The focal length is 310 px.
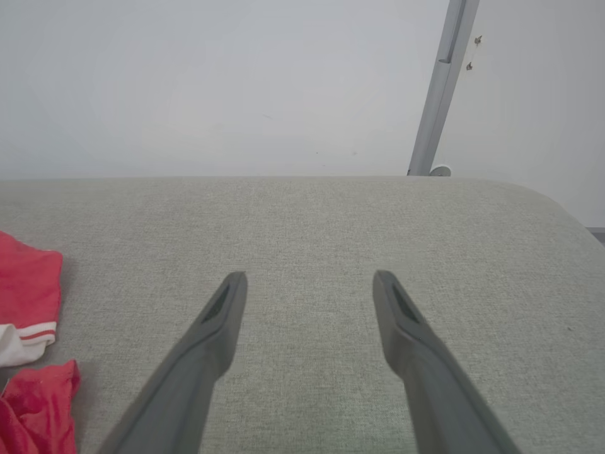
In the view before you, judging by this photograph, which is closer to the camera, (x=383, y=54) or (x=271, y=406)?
(x=271, y=406)

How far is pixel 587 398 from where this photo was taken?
188 millimetres

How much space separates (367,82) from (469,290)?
1.169 ft

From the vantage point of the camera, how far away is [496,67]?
0.52 meters

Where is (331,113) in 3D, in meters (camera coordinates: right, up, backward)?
(0.047, 0.183, -0.502)

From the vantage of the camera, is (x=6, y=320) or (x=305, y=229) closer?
(x=6, y=320)

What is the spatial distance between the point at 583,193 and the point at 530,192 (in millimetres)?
479

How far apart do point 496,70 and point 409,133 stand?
0.611 ft

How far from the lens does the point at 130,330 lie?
0.701 ft

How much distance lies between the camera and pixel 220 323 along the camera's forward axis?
8.5cm

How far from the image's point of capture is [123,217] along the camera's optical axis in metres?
0.31

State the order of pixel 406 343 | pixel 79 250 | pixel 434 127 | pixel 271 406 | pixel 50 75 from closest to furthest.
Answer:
pixel 406 343, pixel 271 406, pixel 79 250, pixel 50 75, pixel 434 127

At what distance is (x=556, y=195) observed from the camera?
69.8cm

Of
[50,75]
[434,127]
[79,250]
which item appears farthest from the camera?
[434,127]

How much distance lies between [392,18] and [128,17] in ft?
1.16

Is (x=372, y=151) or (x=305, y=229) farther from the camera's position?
(x=372, y=151)

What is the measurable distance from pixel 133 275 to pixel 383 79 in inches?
17.12

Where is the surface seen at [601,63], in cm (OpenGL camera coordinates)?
(52.8, 28.9, -51.9)

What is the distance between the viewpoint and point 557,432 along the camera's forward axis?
173 millimetres

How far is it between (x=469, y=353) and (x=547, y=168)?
639mm

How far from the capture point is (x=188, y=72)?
44.7 cm

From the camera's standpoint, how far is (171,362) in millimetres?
72

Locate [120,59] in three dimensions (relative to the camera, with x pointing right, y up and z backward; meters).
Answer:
(-0.256, 0.236, -0.429)
